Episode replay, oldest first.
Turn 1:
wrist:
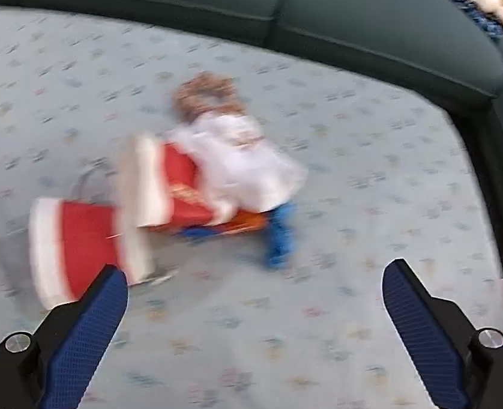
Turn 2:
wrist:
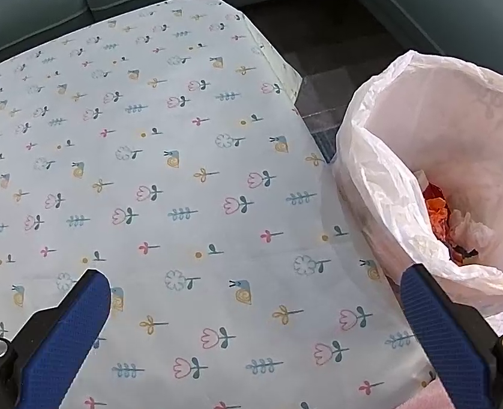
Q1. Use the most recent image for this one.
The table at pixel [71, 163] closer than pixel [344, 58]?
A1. yes

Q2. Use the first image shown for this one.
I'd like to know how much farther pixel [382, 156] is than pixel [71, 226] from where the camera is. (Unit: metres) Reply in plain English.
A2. From the viewpoint, pixel [382, 156] is farther than pixel [71, 226] by approximately 0.171 meters.

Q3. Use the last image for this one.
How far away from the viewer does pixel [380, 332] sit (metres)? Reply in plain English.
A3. Pixel [380, 332] has a depth from the camera of 0.241 meters.

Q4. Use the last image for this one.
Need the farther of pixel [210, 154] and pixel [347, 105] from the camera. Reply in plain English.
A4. As for pixel [210, 154] and pixel [347, 105], the farther away is pixel [347, 105].

